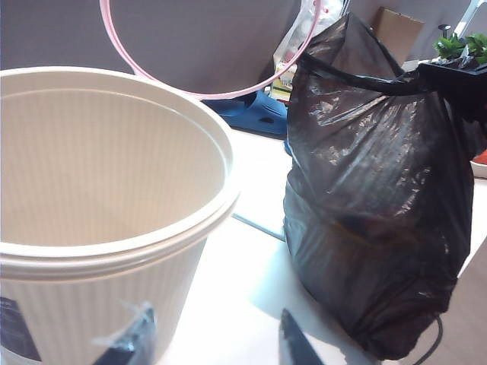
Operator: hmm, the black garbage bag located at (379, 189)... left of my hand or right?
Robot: Right.
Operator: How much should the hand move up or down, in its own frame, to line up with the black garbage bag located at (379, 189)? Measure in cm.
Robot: Down: 11.2 centimetres.
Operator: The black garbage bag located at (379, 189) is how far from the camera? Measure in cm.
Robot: 38.1 centimetres.
